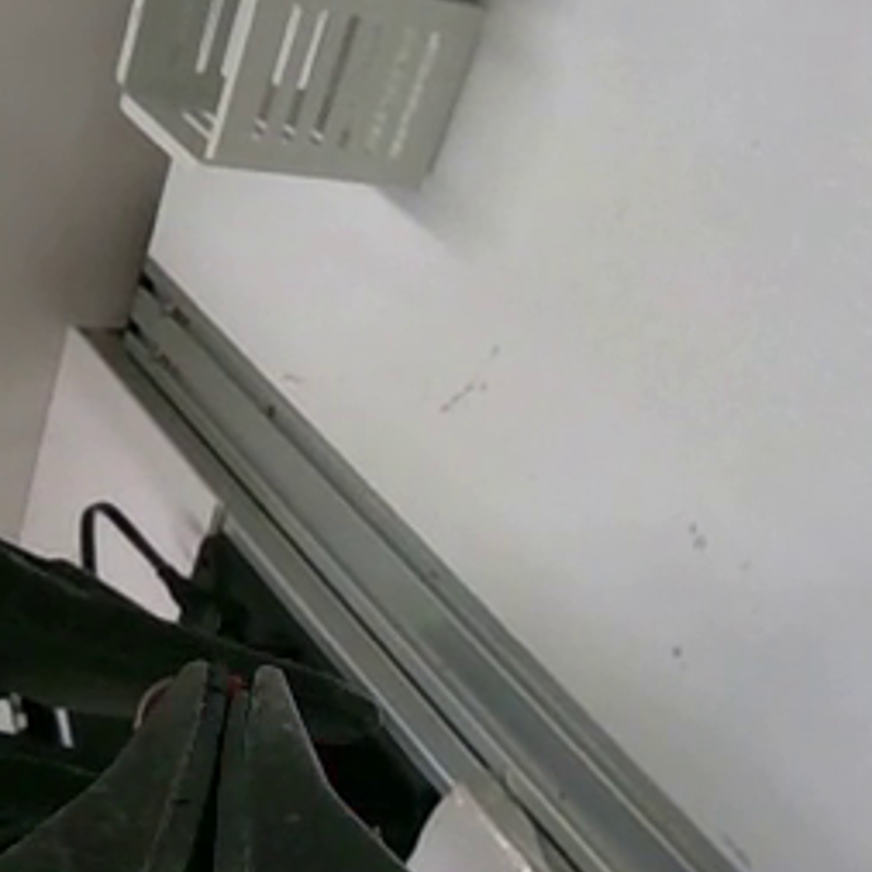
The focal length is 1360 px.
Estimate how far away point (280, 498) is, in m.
0.66
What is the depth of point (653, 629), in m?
0.47
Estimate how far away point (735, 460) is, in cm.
43.6
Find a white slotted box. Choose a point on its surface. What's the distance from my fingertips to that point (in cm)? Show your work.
Where the fingertips would meet: pixel (231, 695), depth ~ 14.9 cm
White slotted box: pixel (280, 56), depth ~ 48.5 cm
Forward = object depth - fingertip depth = 48.5 - 14.9 = 33.6 cm
Right of the fingertips ~ 0.4 cm
Down from the fingertips ~ -18.6 cm
Distance = sqrt(forward**2 + right**2 + down**2) = sqrt(33.6**2 + 0.4**2 + (-18.6)**2) = 38.4 cm
